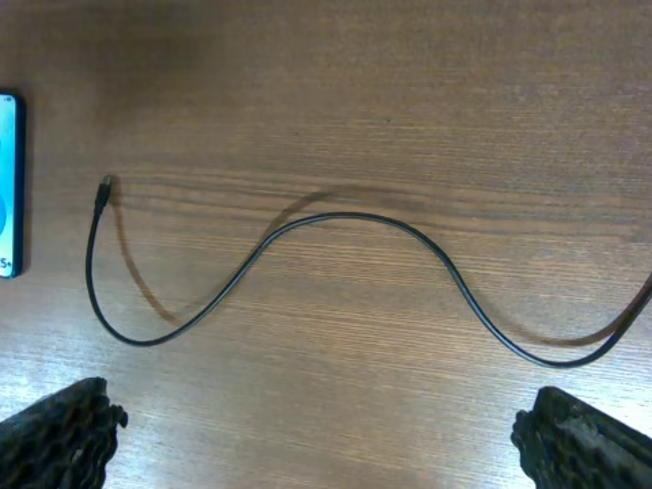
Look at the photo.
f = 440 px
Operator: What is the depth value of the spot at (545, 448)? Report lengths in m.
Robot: Around 0.089 m.
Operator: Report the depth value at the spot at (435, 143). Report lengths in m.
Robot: Maybe 0.302 m.
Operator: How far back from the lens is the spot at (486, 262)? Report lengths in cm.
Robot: 30.1 cm.
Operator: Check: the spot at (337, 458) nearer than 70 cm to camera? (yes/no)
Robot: yes
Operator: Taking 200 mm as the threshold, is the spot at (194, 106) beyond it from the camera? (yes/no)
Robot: yes
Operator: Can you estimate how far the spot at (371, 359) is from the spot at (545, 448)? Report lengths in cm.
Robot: Looks like 23.8 cm.
